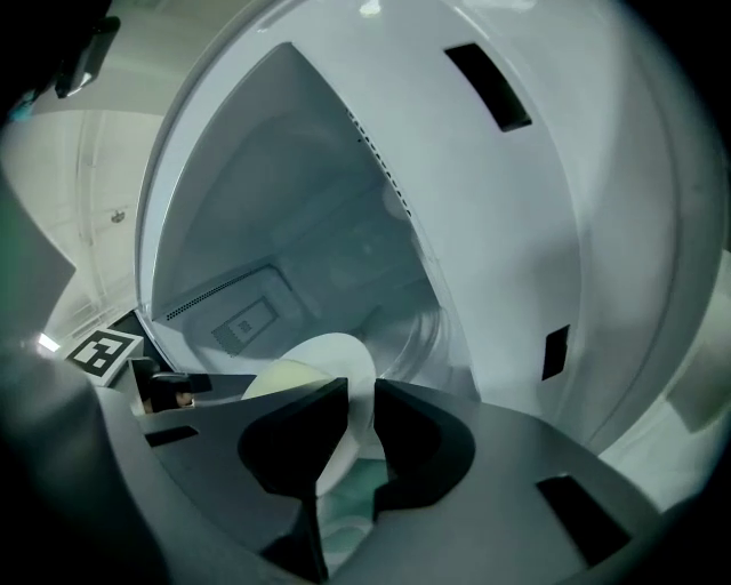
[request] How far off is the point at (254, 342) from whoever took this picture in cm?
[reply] 27.3 cm
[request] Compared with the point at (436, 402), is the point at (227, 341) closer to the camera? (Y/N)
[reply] N
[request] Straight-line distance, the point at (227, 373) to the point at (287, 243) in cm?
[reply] 25.1 cm
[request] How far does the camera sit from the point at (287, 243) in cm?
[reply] 31.7 cm
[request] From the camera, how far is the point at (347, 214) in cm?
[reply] 28.8 cm
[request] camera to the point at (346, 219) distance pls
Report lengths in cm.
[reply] 29.3 cm
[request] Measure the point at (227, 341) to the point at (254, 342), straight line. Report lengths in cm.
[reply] 4.7 cm
